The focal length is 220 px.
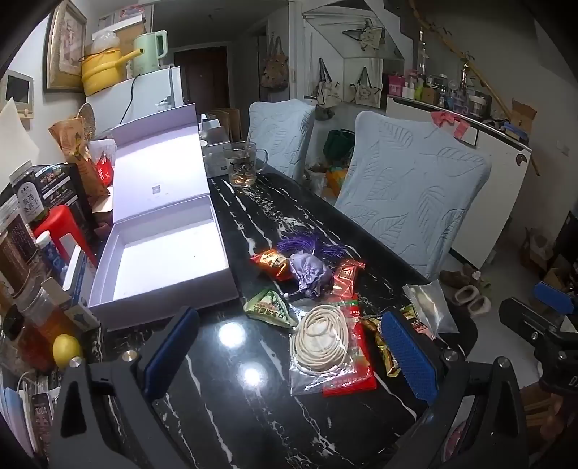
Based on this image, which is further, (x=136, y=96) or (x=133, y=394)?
(x=136, y=96)

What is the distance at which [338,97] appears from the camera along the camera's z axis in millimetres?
1896

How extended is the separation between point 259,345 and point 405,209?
20.26 inches

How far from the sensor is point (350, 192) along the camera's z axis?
0.685 metres

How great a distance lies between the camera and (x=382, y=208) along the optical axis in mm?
597

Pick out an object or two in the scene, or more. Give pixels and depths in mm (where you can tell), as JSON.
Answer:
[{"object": "lemon", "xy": [66, 349]}, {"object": "red bottle", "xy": [63, 227]}, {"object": "coiled cream cord", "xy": [320, 345]}, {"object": "black marble table", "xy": [224, 415], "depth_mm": 174}, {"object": "green triangular packet", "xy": [269, 307], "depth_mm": 258}, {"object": "glass mug", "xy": [244, 162]}]

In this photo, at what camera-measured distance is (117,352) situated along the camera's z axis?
0.212m

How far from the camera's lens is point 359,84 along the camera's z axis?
1901 mm

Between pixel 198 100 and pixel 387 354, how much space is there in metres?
4.087

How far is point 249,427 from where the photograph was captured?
165 mm

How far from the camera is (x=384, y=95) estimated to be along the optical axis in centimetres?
206.0

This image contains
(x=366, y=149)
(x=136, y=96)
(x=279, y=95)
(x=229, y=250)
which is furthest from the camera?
(x=279, y=95)

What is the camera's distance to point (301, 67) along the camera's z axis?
154.9cm

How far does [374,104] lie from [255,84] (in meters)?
1.730

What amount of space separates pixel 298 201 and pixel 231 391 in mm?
412

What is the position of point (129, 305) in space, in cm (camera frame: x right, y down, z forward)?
(-20.8, 8.1, 22.8)

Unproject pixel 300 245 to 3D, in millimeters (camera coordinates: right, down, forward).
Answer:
(21, 3, 367)
